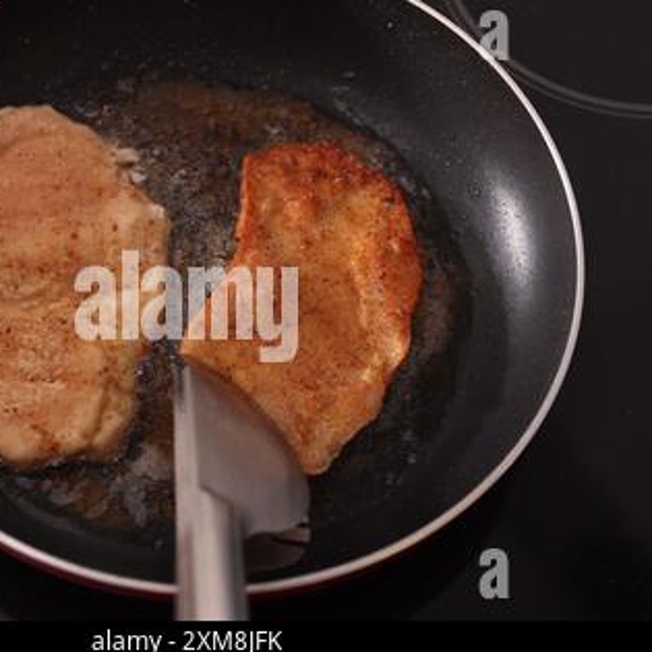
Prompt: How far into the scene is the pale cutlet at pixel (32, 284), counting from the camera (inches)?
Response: Approximately 22 in.

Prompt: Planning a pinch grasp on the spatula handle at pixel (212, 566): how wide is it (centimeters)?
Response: Approximately 2 cm.

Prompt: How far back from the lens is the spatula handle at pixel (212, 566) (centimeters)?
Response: Approximately 43 cm.

